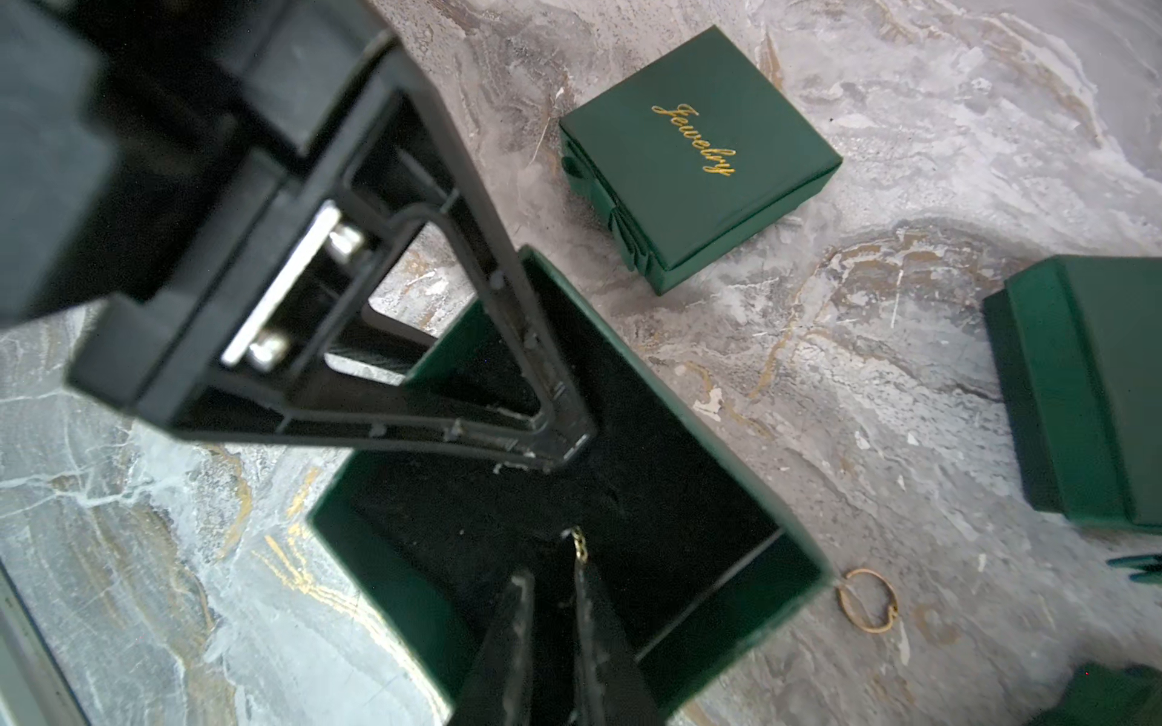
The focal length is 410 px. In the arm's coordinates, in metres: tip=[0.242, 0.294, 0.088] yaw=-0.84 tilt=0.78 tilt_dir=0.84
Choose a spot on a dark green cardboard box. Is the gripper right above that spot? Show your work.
Dark green cardboard box: at (692, 155)
Where the gripper would land: (580, 549)
Gap right in the picture ≈ 0.051 m
Gap up in the picture ≈ 0.148 m
Picture right, in the arm's axes = (cos(yaw), sin(yaw)) = (cos(-0.84), sin(-0.84)) = (0.667, -0.745)
Picture up, in the arm's axes = (-sin(yaw), cos(yaw)) = (0.745, 0.667)
Move = gap right · picture right + gap up · picture up = 0.051 · (0.667, -0.745) + 0.148 · (0.745, 0.667) = (0.144, 0.061) m
New position = tip + move = (0.242, 0.294) + (0.144, 0.061) = (0.386, 0.355) m
Length of the move = √(0.144² + 0.061²) = 0.156 m
Lined up (within 0.02 m)? 0.156 ≥ 0.02, so no
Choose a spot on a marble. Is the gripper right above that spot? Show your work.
Marble: at (986, 109)
Where the gripper would land: (580, 549)
Gap right in the picture ≈ 0.205 m
Gap up in the picture ≈ 0.192 m
Picture right, in the arm's axes = (cos(yaw), sin(yaw)) = (cos(-0.84), sin(-0.84)) = (0.667, -0.745)
Picture up, in the arm's axes = (-sin(yaw), cos(yaw)) = (0.745, 0.667)
Move = gap right · picture right + gap up · picture up = 0.205 · (0.667, -0.745) + 0.192 · (0.745, 0.667) = (0.280, -0.025) m
New position = tip + move = (0.242, 0.294) + (0.280, -0.025) = (0.522, 0.269) m
Length of the move = √(0.280² + (-0.025)²) = 0.281 m
Lined up (within 0.02 m)? 0.281 ≥ 0.02, so no
